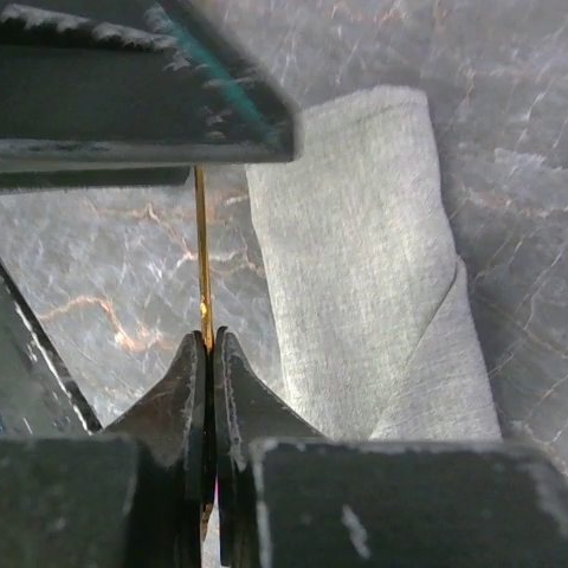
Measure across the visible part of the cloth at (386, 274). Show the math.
Real size ≈ 8.0 cm
Edges: (272, 298), (458, 259)
Size in the image = √((458 - 272)² + (298 - 259)²) = 190 px
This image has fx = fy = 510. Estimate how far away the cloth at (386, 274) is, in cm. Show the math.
Depth = focal length × real size / size in the image = 510 × 8.0 / 190 = 21.5 cm
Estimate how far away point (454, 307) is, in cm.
20.1
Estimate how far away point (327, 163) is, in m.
0.24
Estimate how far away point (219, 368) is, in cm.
11.3
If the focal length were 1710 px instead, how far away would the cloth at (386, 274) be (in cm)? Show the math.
Depth = focal length × real size / size in the image = 1710 × 8.0 / 190 = 72.0 cm
